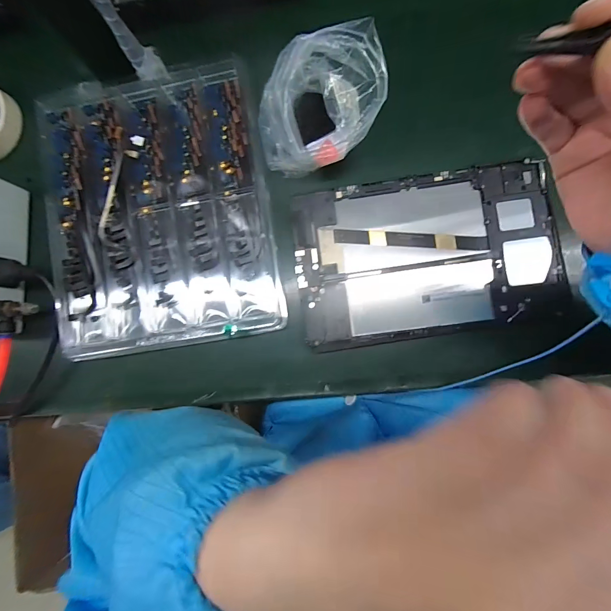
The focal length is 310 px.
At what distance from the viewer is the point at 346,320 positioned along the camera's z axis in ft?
0.987

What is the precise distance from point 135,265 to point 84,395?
153 millimetres

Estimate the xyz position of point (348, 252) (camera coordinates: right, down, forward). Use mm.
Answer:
(42, -52, 305)

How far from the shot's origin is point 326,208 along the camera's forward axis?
0.306 m

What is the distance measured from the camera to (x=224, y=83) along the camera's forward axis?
32.4 centimetres

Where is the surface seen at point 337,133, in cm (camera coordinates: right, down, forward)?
(3.0, -16.1, 29.4)

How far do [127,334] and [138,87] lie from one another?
0.848 feet

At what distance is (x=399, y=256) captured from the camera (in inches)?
11.79

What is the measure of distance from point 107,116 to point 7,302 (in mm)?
212

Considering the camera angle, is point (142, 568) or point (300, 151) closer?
point (142, 568)

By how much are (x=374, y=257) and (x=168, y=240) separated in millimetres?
207

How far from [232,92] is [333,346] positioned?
27.8 centimetres

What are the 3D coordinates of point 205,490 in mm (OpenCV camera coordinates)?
(-41, 76, 129)

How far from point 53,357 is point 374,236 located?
1.130 ft

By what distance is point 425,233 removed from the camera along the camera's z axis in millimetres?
299

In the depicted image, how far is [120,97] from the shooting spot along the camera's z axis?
1.075 ft

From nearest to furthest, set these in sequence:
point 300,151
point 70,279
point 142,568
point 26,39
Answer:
1. point 142,568
2. point 300,151
3. point 70,279
4. point 26,39

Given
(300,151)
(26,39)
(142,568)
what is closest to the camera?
(142,568)

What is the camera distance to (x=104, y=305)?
316 mm

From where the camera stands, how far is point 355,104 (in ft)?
1.017

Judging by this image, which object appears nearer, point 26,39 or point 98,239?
point 98,239

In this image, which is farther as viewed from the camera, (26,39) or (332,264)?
(26,39)

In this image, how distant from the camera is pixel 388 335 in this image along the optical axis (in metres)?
0.299
